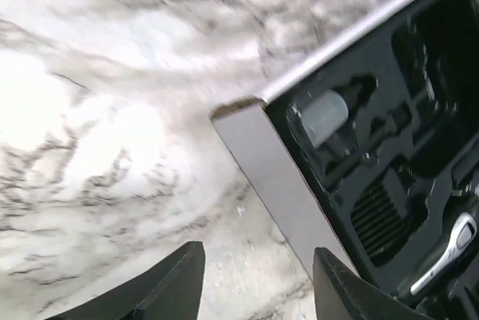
<question>Suppose the clipper is centered in the frame; which way should the camera turn to center the comb guard instead, right or left?</question>
<answer>left</answer>
<question>In standard image pixel coordinates, would the check x(the clipper) < x(the comb guard) pass?</question>
<answer>no</answer>
<question>To crop the comb guard out of the photo while keeping the small pale-capped bottle at (325, 116), which edge should you trim from: top or bottom?</question>
<answer>bottom</answer>
<question>In top-left-origin pixel coordinates, is the y of the small pale-capped bottle at (325, 116) minus the y of the clipper negative or positive?</question>
<answer>negative</answer>
